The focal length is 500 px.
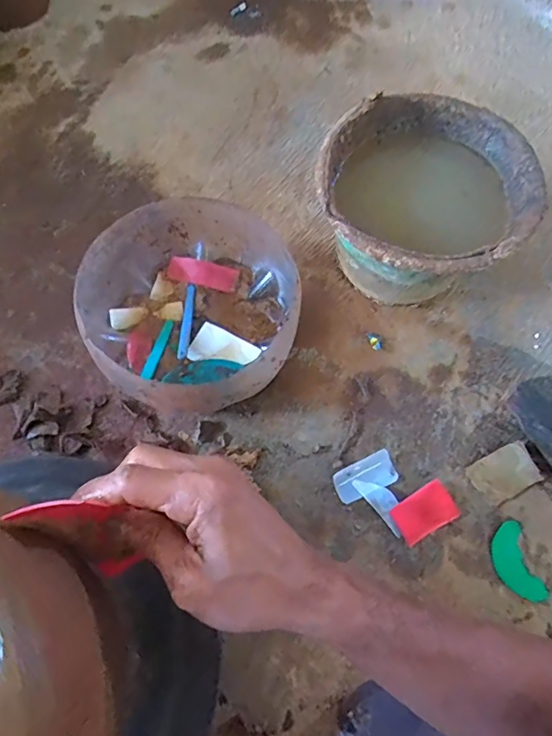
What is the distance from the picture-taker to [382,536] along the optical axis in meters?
0.569

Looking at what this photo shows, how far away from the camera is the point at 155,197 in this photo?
72.9 centimetres

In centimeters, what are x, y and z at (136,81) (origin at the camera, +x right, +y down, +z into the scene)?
(-23.3, -48.0, 82.4)

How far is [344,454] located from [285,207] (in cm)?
38.1

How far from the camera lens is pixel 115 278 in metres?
0.624

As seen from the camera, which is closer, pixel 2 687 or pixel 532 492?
pixel 2 687

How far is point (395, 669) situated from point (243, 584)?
4.27 inches

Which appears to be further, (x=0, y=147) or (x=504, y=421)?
(x=0, y=147)

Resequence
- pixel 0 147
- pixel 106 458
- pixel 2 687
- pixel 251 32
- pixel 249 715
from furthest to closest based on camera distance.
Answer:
pixel 251 32 → pixel 0 147 → pixel 106 458 → pixel 249 715 → pixel 2 687

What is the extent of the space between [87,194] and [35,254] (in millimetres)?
119

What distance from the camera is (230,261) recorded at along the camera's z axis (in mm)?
678

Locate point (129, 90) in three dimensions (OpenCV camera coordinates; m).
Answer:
(-0.244, -0.460, 0.815)

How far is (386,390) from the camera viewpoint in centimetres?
63.4

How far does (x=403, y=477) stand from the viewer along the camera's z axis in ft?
1.947

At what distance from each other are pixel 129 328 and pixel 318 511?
0.319 metres

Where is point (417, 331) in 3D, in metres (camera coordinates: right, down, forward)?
(0.191, -0.049, 0.670)

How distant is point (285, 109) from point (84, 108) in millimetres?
327

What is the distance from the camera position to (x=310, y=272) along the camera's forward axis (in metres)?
0.697

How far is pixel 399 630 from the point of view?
0.289 meters

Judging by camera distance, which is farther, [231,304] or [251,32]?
[251,32]

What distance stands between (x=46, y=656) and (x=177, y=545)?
0.077 m

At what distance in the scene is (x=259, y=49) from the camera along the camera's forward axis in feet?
2.940

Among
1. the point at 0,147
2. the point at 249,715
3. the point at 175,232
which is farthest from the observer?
the point at 0,147
